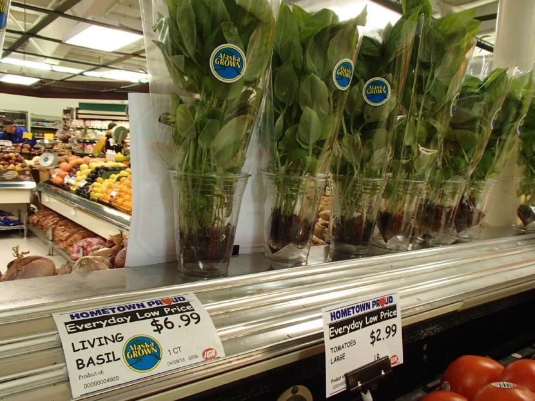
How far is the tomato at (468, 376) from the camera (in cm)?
51.5
